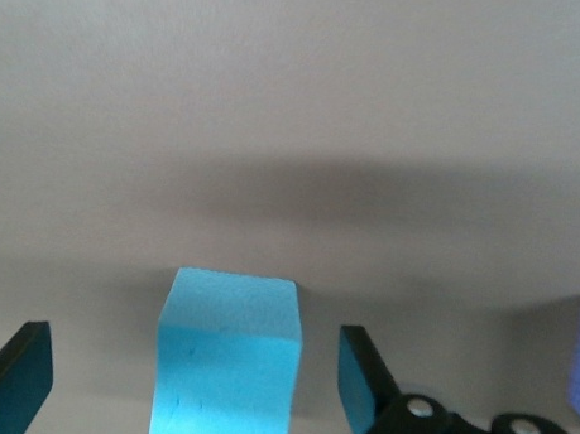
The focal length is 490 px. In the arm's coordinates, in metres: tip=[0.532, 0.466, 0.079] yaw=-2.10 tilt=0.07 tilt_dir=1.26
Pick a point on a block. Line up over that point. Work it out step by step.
Block: pixel (230, 327)
Where the gripper would land: (221, 252)
Error right in the picture ~ 0.007 m
Error up in the picture ~ -0.017 m
Picture right, in the arm's axes = (cos(yaw), sin(yaw)) = (cos(-2.10), sin(-2.10)) = (-0.505, -0.863)
Picture up, in the arm's axes = (-sin(yaw), cos(yaw)) = (0.863, -0.505)
Move = error right * picture right + error up * picture up = 0.007 * (-0.505, -0.863) + (-0.017) * (0.863, -0.505) = (-0.018, 0.003) m
Goal = tip + move = (0.532, 0.466) + (-0.018, 0.003) = (0.514, 0.469) m
Distance to move = sqrt((-0.018)**2 + 0.003**2) = 0.018 m
Lined up before the move (within 0.02 m)? 0.018 < 0.02, so yes
